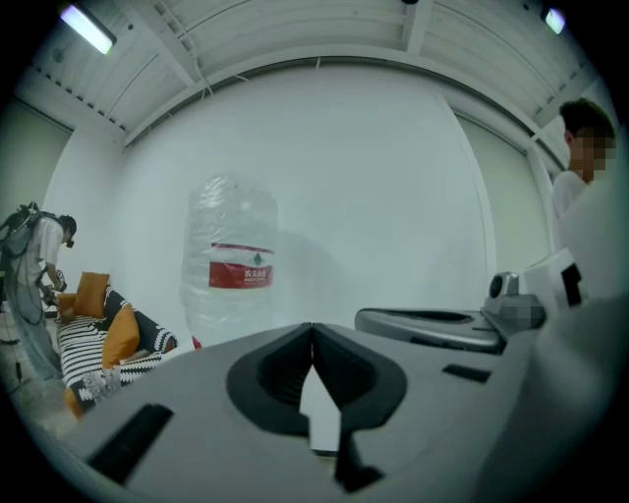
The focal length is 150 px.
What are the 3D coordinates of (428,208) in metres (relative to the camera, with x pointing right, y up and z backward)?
(0.481, 0.183, -0.512)

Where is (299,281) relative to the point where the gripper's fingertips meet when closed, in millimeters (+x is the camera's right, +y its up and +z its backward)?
(-61, -56, -436)

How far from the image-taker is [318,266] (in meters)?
0.54

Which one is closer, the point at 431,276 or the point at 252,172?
the point at 431,276

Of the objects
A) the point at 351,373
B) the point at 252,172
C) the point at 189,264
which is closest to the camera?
the point at 351,373

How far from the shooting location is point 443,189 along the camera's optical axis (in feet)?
1.68

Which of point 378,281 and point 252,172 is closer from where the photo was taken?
point 378,281

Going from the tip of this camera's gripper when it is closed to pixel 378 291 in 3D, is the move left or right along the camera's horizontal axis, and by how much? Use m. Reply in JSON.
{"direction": "right", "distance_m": 0.232}

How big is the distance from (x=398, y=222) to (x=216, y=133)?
1215 millimetres

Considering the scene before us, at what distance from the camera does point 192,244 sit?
292 mm

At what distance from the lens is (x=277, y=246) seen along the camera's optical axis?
1.877 feet

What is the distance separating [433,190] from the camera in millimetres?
516

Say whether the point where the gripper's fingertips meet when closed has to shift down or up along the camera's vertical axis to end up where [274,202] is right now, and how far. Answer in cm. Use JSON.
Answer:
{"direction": "up", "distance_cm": 20.1}

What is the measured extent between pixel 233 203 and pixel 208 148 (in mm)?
828

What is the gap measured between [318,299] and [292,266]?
0.515 feet

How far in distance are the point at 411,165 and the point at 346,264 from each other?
0.54 meters

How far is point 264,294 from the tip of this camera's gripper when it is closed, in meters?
0.30

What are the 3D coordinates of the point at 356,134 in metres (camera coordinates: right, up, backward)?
(0.207, 0.574, -0.589)

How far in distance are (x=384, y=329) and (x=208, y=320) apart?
367mm

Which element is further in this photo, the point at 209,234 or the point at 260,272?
the point at 260,272

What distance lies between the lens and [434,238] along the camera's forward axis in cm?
49.9

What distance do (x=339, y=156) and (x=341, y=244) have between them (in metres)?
0.40

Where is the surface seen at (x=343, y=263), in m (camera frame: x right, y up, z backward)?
(0.110, -0.042, -0.534)

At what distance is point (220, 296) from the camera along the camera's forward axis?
289 mm

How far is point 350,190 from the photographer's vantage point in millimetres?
561

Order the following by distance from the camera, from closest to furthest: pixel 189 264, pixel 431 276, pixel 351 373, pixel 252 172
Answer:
pixel 351 373 → pixel 189 264 → pixel 431 276 → pixel 252 172

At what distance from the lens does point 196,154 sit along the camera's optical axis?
727 mm
